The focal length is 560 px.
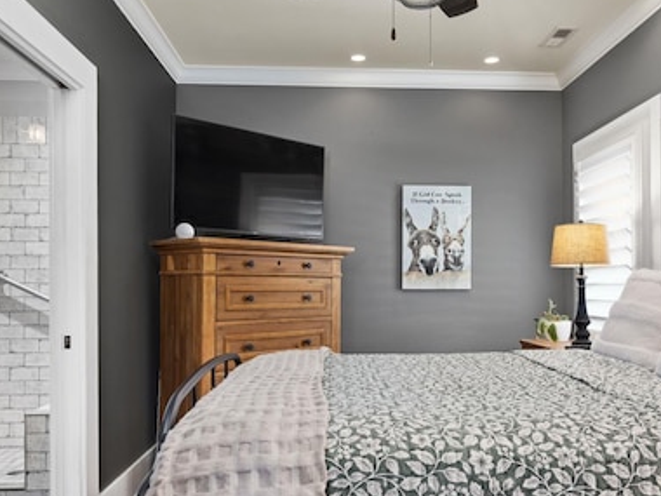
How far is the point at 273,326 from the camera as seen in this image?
3.53 meters

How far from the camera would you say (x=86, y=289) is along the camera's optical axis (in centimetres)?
272

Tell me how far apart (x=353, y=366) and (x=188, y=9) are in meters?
2.44

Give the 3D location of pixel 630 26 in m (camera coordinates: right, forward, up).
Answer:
(1.82, 3.36, 1.33)

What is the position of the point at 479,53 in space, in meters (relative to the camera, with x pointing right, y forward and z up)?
(1.06, 4.00, 1.36)

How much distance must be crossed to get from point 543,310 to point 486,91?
1.79 metres

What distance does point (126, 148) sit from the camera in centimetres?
338

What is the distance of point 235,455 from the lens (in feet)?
3.94

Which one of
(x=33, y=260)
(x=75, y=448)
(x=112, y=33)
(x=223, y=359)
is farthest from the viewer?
(x=33, y=260)

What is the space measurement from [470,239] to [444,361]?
6.82 feet

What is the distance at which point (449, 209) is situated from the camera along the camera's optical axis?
435cm

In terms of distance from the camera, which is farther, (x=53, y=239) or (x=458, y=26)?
(x=458, y=26)

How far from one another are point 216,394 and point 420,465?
690mm

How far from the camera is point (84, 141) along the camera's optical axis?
2759 mm

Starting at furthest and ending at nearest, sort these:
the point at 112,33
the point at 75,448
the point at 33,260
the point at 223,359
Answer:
the point at 33,260
the point at 112,33
the point at 75,448
the point at 223,359

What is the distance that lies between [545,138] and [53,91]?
11.2 ft

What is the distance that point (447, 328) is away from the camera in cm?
433

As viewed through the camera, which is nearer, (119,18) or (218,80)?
(119,18)

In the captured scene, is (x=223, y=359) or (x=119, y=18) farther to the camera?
(x=119, y=18)

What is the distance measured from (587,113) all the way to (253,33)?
2373 mm

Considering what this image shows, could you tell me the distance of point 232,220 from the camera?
3.82 meters

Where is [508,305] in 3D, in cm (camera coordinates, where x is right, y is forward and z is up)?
(142, 433, -46)

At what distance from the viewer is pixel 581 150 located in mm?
3976
